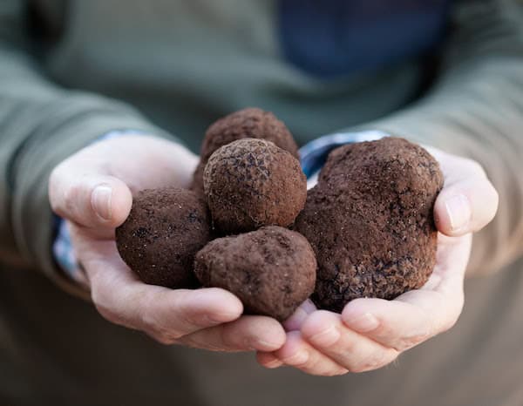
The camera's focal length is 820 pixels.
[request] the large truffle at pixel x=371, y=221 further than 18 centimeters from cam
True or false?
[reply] True
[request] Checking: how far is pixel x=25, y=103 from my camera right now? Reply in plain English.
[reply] 52.5 centimeters.
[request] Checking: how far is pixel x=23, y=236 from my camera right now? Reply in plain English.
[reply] Approximately 48.8 centimeters.
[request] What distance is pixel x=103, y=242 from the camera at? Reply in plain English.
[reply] Looks like 43.4 centimeters.
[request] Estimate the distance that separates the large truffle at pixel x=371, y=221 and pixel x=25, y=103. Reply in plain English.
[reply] They're about 24.8 centimeters apart.
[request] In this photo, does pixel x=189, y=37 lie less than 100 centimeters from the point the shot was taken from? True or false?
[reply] True
